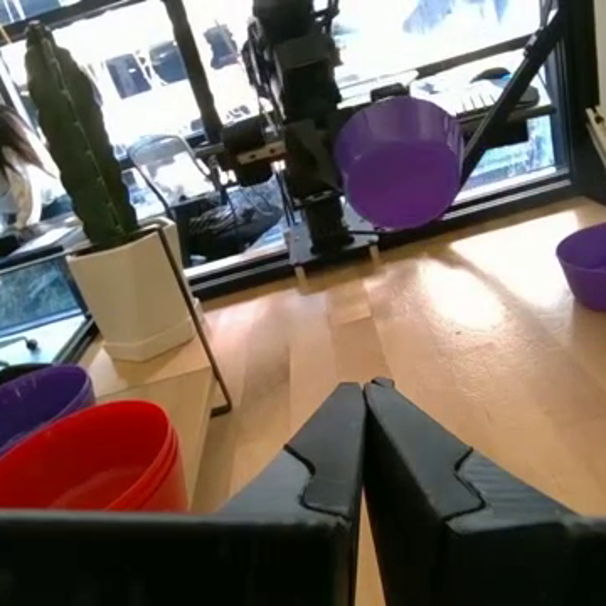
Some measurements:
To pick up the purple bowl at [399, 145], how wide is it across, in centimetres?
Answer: 10.8
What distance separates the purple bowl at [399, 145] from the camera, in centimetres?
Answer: 45.3
